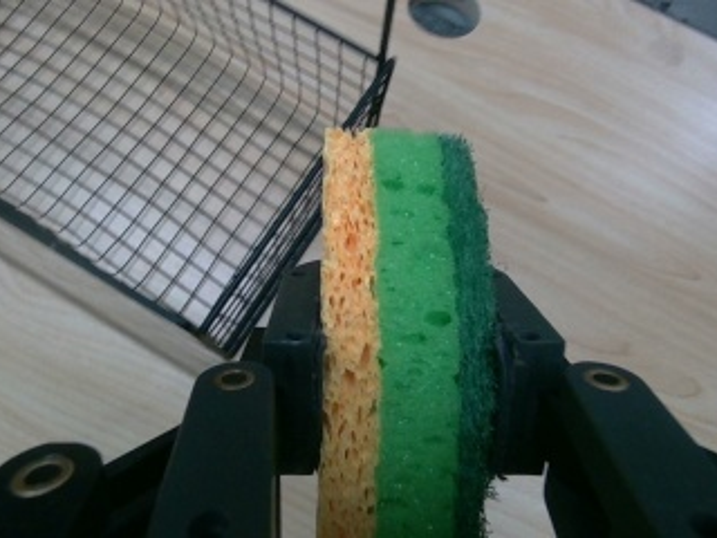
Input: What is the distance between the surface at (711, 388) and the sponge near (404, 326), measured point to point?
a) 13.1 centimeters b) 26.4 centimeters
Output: b
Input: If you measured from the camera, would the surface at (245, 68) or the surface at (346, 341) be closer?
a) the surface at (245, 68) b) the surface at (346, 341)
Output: b
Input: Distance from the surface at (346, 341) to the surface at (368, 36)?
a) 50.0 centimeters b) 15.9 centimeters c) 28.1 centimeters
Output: c
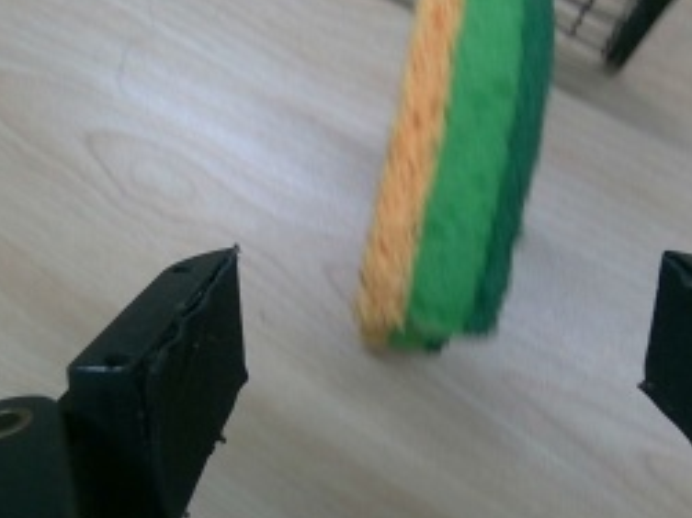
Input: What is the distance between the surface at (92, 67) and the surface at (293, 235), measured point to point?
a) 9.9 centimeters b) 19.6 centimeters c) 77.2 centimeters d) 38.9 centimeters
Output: a
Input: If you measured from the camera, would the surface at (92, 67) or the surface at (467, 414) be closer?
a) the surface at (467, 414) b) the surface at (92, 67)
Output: a
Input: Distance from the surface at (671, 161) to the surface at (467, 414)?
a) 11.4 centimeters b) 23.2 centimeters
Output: a
